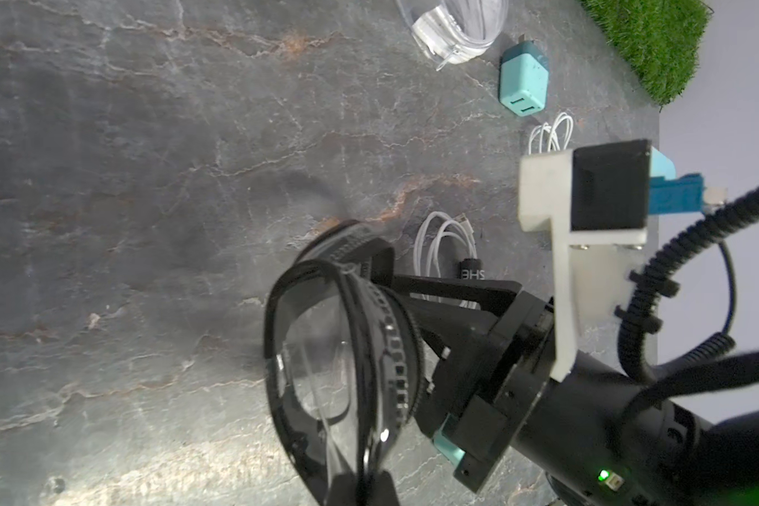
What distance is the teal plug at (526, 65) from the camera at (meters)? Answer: The depth is 0.325 m.
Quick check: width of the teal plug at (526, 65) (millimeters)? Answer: About 43 mm, judging by the image.
